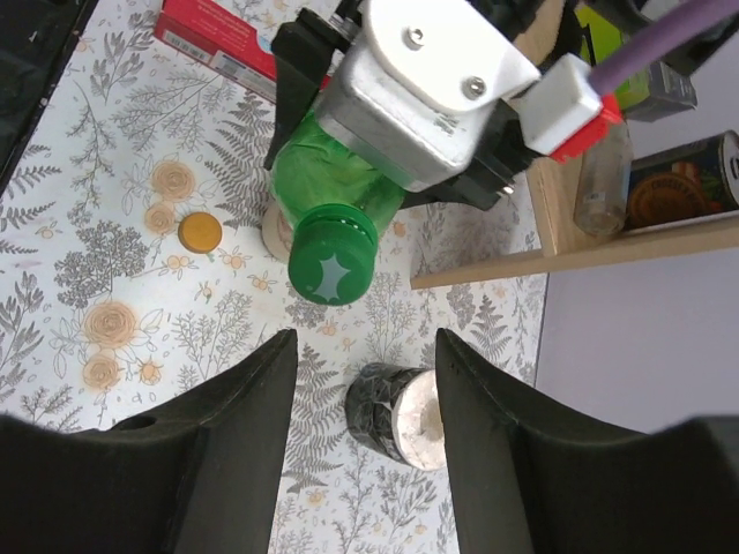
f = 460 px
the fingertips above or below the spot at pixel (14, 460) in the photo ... Above.
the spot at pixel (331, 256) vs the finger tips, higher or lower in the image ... Higher.
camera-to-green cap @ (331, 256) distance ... 14.9 cm.
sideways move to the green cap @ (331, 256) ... 1.1 cm left.
